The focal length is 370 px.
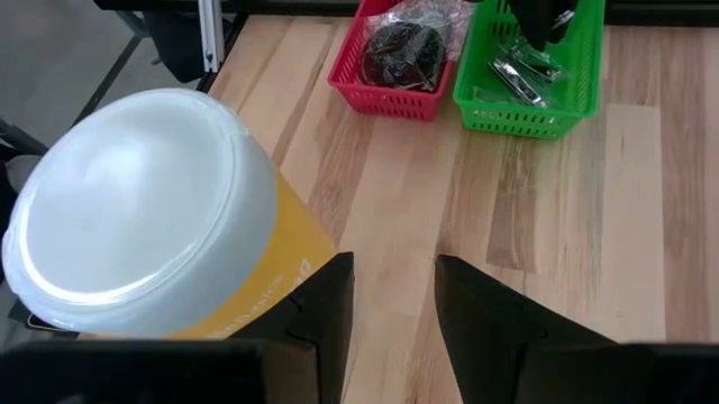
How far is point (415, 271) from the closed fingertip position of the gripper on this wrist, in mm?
221

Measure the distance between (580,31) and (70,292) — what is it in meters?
0.447

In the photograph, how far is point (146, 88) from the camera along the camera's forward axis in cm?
176.4

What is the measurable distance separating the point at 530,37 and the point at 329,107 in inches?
8.44

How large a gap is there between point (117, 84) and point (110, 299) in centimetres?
214.3

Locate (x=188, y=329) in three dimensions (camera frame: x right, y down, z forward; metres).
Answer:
(-0.070, 0.052, 0.148)

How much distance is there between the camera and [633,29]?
38.3 cm

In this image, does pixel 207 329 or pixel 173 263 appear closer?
pixel 173 263

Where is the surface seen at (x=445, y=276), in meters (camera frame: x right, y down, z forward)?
(0.022, 0.019, 0.092)

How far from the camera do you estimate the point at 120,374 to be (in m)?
0.036

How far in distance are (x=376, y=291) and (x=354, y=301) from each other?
0.071 feet

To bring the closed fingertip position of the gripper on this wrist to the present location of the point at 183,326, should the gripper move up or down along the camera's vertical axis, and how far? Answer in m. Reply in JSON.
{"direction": "down", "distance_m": 0.030}

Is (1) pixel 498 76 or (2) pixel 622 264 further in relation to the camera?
(1) pixel 498 76

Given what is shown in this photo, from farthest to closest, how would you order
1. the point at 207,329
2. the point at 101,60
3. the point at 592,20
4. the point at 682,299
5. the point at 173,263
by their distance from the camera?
the point at 101,60, the point at 592,20, the point at 682,299, the point at 207,329, the point at 173,263

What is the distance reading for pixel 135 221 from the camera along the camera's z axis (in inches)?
5.38

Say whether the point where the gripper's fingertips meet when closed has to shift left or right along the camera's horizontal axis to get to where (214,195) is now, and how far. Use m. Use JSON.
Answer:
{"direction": "left", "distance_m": 0.064}

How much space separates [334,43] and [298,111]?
11.0 cm

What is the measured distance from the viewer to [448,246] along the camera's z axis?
12.82 inches

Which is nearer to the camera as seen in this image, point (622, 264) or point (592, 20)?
point (622, 264)

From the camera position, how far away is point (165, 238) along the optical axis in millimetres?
131

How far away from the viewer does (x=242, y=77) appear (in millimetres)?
467

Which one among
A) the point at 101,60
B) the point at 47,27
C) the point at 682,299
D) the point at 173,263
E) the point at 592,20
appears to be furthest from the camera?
the point at 47,27

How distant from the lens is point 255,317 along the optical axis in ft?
0.574

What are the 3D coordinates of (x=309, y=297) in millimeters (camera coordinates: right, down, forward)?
(-10, 19, 74)

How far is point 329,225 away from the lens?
357mm

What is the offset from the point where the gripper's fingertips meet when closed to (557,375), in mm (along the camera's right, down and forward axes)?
(17, 5, -59)

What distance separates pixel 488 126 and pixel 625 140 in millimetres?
124
